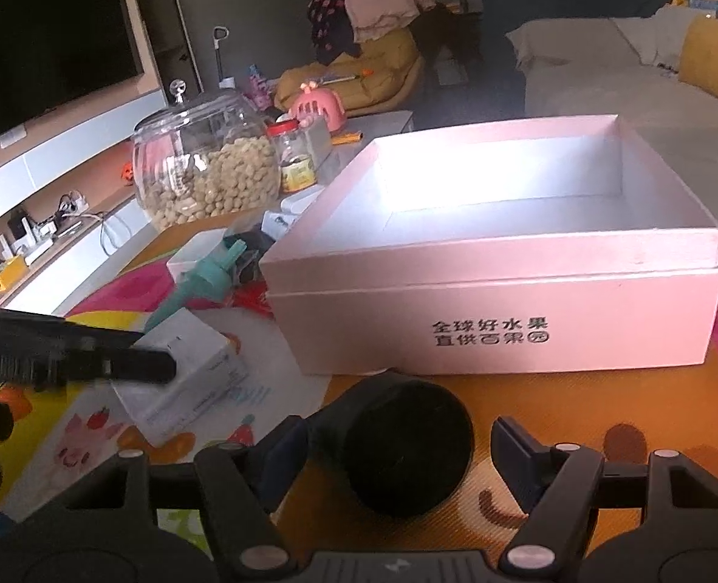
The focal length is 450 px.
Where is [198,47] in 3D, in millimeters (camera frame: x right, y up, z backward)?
(-1238, 1840, -2913)

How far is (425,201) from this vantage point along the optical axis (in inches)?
14.10

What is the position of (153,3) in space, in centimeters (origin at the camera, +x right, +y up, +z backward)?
(-142.4, 194.8, -238.0)

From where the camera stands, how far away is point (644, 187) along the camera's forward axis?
0.789 feet

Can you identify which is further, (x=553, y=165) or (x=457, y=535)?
(x=553, y=165)

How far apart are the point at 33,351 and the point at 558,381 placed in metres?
0.231

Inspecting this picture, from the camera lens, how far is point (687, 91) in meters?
0.923

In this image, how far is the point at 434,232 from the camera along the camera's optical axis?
1.053 feet

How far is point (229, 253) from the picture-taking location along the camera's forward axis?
0.308m

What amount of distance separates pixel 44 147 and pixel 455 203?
7.463ft

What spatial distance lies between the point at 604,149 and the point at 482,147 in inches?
3.77

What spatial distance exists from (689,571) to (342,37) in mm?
2736

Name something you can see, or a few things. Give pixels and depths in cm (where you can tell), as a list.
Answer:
- black round puck (407, 455): 12.7 cm
- sofa (604, 66)
- small jar (294, 154): 90.6 cm

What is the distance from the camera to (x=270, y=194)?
79.4 cm

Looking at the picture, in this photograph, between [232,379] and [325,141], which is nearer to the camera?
[232,379]

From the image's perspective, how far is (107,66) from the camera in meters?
2.144

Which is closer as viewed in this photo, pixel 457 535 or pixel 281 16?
pixel 457 535

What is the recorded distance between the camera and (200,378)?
225 millimetres
